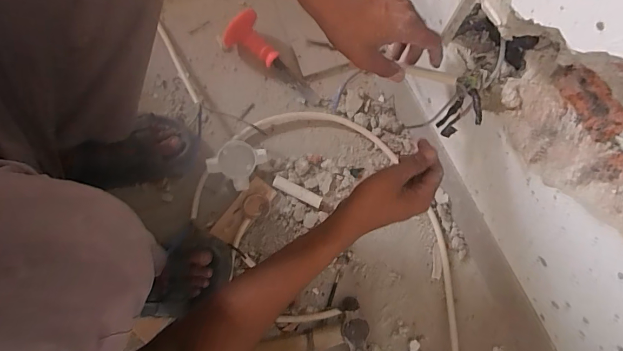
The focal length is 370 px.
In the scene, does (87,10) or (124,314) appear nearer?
(124,314)

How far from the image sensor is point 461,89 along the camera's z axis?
1.357 feet

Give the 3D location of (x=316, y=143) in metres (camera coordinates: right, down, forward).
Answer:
(0.008, -0.056, 0.665)

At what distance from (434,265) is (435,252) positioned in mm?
21

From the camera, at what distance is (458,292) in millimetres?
612

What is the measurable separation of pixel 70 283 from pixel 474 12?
0.417 meters

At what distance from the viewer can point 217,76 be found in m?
0.682

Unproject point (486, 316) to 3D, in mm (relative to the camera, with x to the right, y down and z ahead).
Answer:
(282, 226, 598)

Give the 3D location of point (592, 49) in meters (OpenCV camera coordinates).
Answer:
(0.207, -0.093, 0.275)

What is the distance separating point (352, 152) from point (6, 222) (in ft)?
1.779

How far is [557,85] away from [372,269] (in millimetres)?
381

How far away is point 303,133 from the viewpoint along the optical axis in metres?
0.673

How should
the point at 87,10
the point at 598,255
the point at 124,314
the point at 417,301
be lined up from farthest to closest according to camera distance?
the point at 417,301 → the point at 598,255 → the point at 87,10 → the point at 124,314

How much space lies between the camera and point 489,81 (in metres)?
0.427

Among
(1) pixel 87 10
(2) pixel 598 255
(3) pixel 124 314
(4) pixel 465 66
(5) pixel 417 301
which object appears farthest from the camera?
(5) pixel 417 301

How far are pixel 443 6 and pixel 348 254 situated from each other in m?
0.391

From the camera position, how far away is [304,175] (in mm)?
648

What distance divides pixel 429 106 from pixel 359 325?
0.348 metres

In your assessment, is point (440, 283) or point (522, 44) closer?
point (522, 44)

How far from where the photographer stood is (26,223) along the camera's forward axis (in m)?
0.173

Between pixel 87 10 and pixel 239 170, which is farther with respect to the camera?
pixel 239 170

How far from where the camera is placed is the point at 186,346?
386 mm

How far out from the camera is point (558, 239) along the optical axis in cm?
40.4
